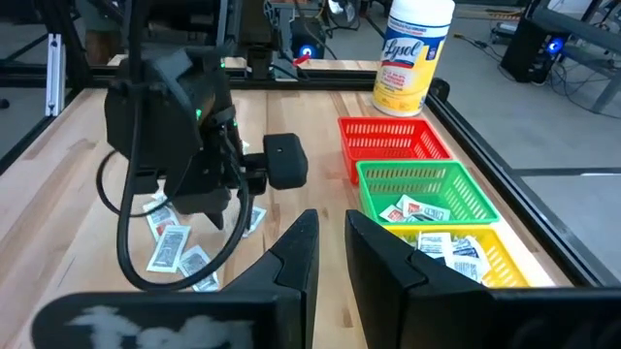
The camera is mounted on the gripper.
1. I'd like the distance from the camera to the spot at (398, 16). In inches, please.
21 inches
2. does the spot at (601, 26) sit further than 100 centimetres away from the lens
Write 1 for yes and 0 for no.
1
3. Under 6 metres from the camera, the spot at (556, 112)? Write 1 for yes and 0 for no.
1
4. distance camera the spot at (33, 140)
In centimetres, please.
51 centimetres
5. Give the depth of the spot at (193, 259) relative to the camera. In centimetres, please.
36 centimetres
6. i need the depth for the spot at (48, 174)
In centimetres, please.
45 centimetres
